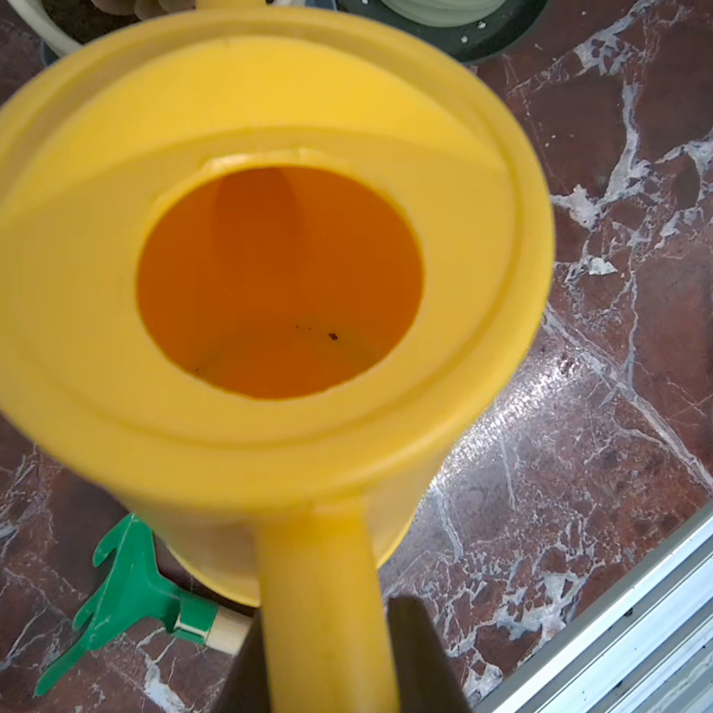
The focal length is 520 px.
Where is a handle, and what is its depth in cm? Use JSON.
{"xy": [330, 665], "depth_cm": 5.5}
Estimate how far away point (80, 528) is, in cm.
26.1
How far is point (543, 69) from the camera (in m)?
0.29
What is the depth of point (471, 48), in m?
0.27
